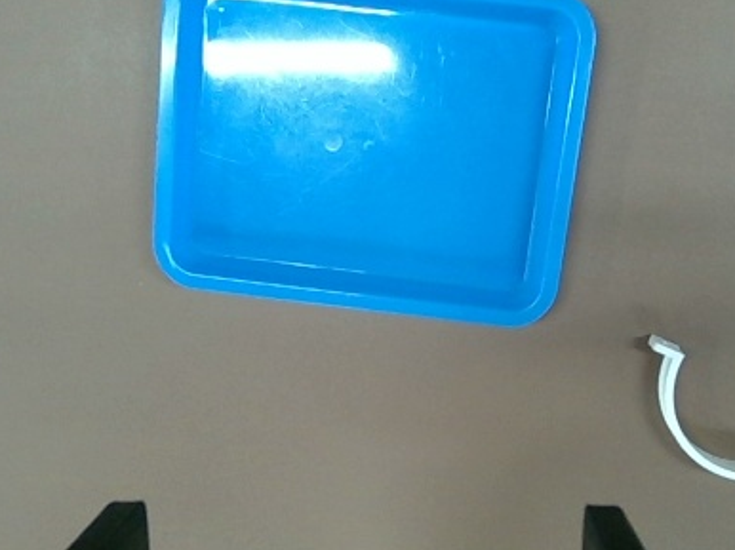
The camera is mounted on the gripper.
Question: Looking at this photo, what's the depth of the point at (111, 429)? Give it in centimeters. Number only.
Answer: 68.4

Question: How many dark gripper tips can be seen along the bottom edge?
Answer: Two

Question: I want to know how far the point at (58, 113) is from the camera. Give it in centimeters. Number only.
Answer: 62.7

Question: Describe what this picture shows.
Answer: An empty blue tray and part of a curved white object lie on a brownish surface, with two dark gripper tips at the bottom edge.

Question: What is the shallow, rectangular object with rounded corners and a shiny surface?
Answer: A blue plastic tray

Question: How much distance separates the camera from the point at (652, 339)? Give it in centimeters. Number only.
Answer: 60.0

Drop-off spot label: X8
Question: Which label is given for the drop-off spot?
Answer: The drop-off spot is labelled X8.

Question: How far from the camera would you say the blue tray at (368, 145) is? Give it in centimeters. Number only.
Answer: 60.5

